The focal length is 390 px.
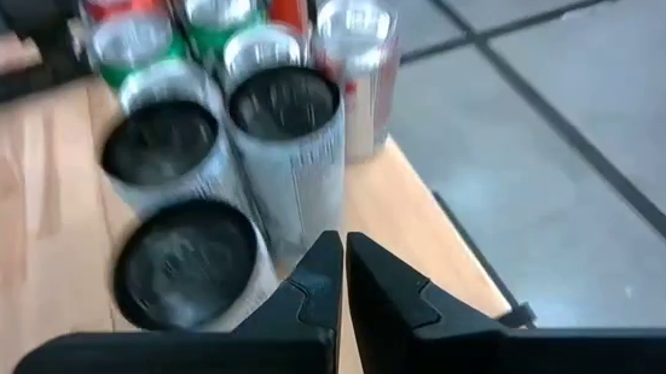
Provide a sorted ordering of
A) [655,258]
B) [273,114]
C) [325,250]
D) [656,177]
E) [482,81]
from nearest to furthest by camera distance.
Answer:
1. [325,250]
2. [273,114]
3. [655,258]
4. [656,177]
5. [482,81]

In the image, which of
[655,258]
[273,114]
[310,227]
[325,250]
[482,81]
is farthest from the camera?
[482,81]

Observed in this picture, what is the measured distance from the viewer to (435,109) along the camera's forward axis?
5.551 feet

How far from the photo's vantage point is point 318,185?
0.199 m

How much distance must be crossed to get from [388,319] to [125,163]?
0.464ft

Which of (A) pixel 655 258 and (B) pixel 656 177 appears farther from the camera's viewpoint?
(B) pixel 656 177

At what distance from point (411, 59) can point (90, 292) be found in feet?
5.675

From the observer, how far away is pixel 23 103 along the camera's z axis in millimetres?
599

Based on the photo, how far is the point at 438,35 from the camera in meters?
1.958

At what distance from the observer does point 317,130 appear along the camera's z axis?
17.4 centimetres

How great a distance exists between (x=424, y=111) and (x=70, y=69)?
1.360 meters

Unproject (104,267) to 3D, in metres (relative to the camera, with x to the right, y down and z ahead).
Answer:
(-0.273, 0.096, 0.451)

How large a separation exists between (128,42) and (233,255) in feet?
0.652

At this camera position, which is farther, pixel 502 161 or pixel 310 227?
pixel 502 161

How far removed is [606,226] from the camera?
1.390 m

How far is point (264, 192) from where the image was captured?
0.202 m

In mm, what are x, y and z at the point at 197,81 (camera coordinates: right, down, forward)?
(-84, -66, 239)

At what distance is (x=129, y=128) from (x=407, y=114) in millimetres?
1588

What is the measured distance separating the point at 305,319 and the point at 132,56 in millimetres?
257

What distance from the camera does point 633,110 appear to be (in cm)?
167.3

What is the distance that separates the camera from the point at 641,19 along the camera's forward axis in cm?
198.2

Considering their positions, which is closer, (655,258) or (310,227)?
(310,227)

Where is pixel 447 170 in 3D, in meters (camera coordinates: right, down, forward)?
(0.437, -0.063, 1.520)
